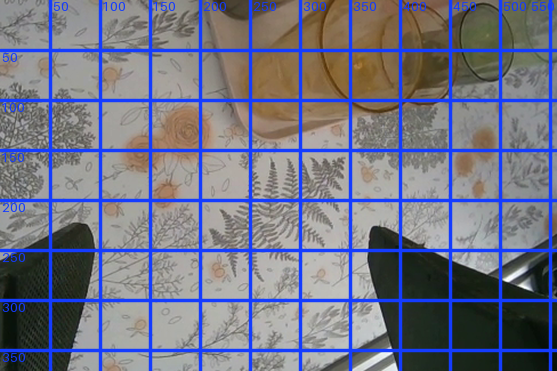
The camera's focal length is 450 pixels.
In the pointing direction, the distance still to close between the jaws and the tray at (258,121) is 21.6 centimetres.
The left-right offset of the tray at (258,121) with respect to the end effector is 2.6 centimetres right.
